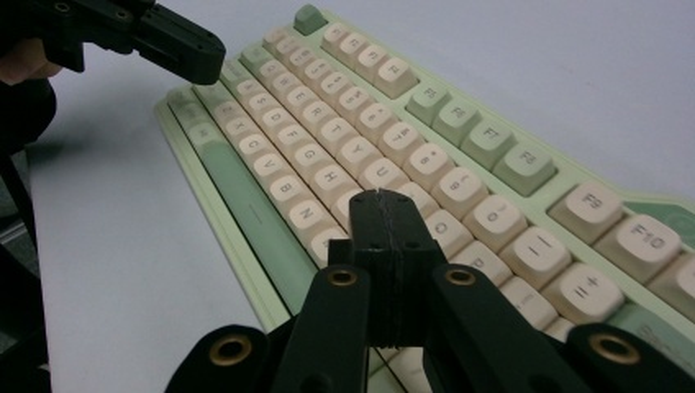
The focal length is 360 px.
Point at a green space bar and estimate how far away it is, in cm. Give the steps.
Position in the image: (282, 257)
Edges: (244, 233), (278, 212)
Size in the image = sqrt((278 - 244)^2 + (233 - 212)^2) = 40 px
Actual size ≈ 1.7 cm
Depth = focal length * actual size / size in the image = 360 * 1.7 / 40 = 15.3 cm
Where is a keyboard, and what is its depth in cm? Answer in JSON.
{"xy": [325, 120], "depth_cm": 18.7}
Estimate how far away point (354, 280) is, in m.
0.068
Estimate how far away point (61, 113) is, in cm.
29.1
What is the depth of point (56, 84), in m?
0.323
